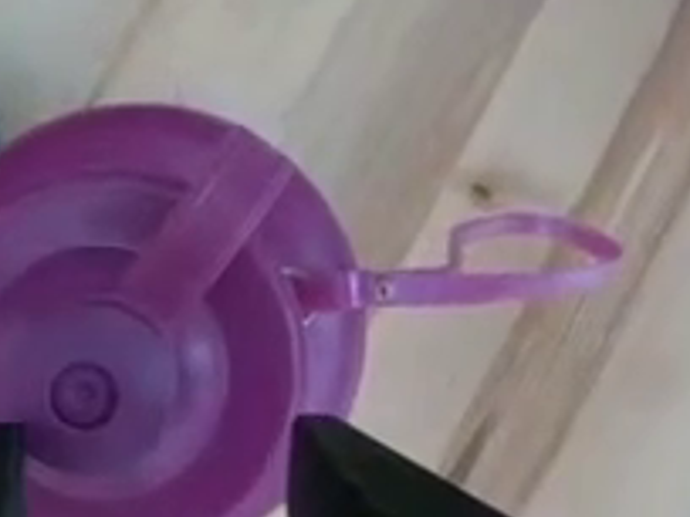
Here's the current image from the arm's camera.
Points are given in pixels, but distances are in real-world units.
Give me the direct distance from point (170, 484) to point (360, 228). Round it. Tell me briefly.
Around 19 cm, point to point.
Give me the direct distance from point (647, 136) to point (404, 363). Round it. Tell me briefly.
Around 9 cm, point to point.
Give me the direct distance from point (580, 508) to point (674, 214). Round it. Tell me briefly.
Around 8 cm, point to point.
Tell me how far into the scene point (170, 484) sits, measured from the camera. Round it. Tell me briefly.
About 12 cm.
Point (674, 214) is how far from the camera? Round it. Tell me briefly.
I'd say 31 cm.
